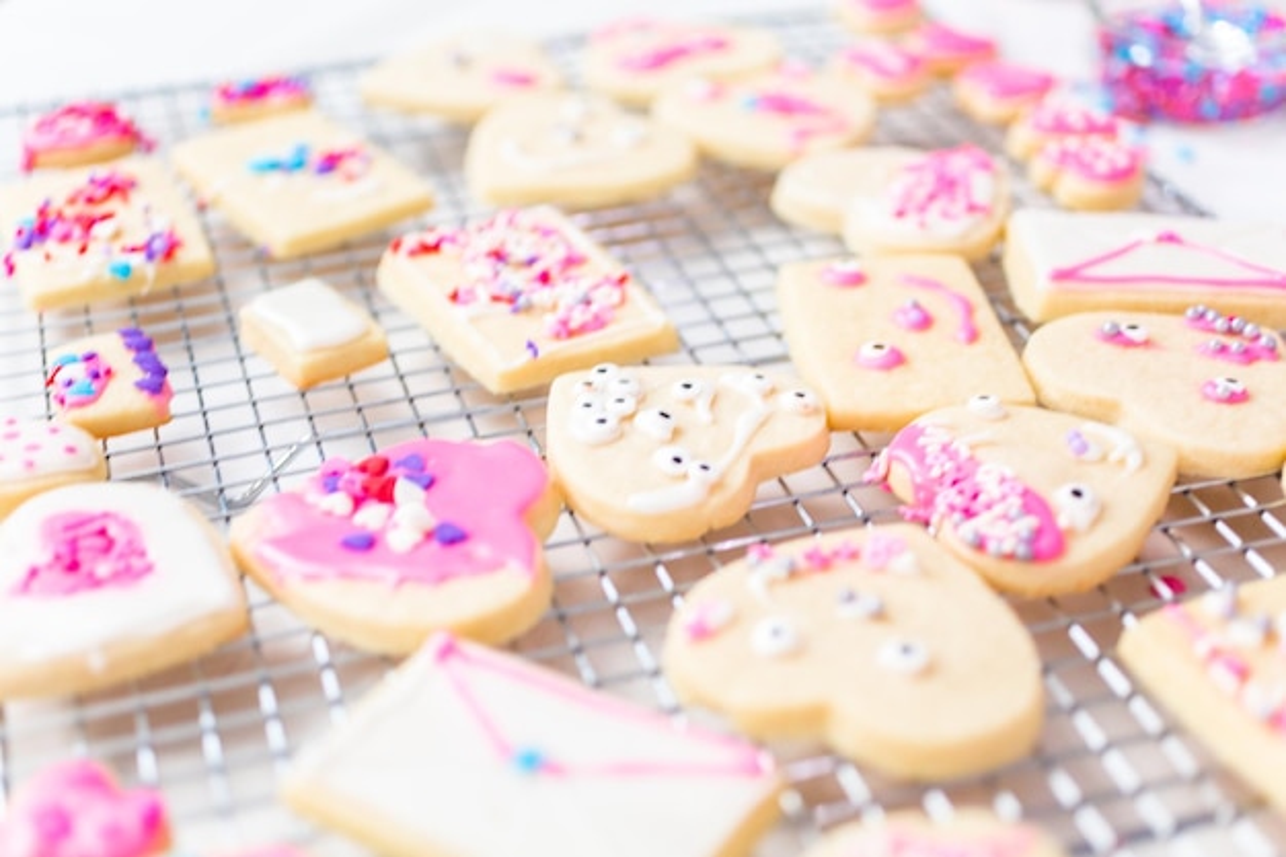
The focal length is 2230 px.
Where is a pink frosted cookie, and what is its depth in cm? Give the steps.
Pixel: (407, 543)
Edges: (239, 560), (551, 527)
Apparent size = √((551 − 239)² + (560 − 527)²) = 314 px
True size ≈ 6.5 cm
Depth = focal length × true size / apparent size = 2230 × 6.5 / 314 = 46.2 cm
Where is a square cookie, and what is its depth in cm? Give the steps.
Pixel: (522, 299)
Edges: (381, 266), (676, 333)
Apparent size = √((676 − 381)² + (333 − 266)²) = 303 px
True size ≈ 7.6 cm
Depth = focal length × true size / apparent size = 2230 × 7.6 / 303 = 55.9 cm
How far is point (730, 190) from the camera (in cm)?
65.2
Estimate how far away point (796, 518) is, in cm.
50.4
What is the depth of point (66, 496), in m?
0.475
